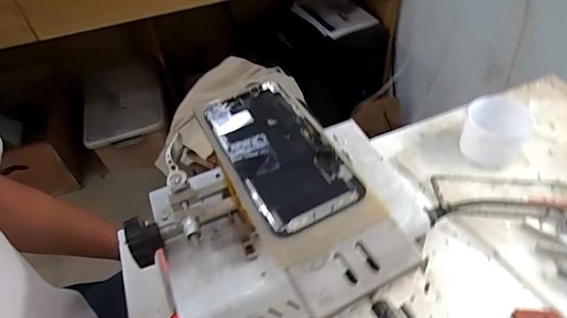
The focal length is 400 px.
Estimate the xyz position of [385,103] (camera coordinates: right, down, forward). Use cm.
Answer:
(34.4, -18.6, 135.4)

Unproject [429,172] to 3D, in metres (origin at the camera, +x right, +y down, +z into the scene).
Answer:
(0.164, 0.015, 0.451)

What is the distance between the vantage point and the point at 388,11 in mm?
1248

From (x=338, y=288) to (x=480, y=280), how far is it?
22.1 centimetres

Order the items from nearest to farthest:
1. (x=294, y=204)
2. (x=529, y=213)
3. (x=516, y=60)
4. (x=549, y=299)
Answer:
(x=294, y=204) → (x=549, y=299) → (x=529, y=213) → (x=516, y=60)

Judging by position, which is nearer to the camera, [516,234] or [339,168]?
[339,168]

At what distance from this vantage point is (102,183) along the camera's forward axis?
1530 mm

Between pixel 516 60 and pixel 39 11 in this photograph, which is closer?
pixel 516 60

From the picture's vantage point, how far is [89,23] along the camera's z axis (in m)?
0.953

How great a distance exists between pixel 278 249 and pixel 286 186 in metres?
0.047

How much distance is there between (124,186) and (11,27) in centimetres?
78.7

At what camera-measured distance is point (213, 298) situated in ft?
0.989

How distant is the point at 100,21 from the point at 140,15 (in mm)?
94

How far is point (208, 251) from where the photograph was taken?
326 millimetres

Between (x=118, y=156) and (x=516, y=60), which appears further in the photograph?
(x=118, y=156)

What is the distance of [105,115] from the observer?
4.775ft

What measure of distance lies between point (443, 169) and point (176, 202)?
294 mm

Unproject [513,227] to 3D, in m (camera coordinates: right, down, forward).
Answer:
(0.226, 0.067, 0.397)

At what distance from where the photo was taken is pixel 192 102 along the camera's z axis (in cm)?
99.5

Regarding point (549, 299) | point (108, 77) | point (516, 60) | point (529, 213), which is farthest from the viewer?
point (108, 77)

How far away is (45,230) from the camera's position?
537 mm

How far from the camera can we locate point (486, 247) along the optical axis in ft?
1.294

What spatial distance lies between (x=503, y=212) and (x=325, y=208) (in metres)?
0.240
